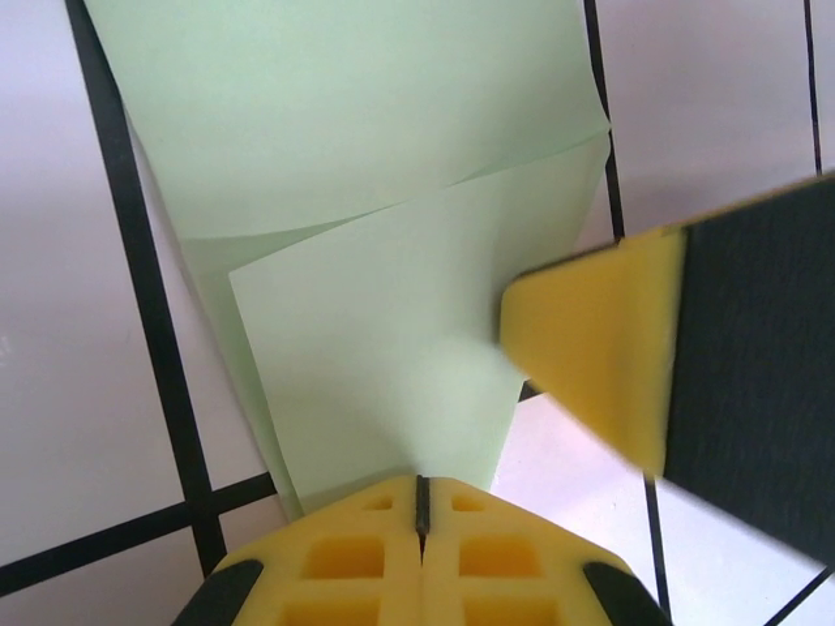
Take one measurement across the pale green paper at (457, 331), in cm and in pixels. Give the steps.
Actual size ≈ 5.3 cm
Opposite edges: (412, 201), (499, 452)
Size in pixels = √((499 - 412)² + (452 - 201)²) = 266 px
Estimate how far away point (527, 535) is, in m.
0.07
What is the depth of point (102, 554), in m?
0.07
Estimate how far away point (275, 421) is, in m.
0.08
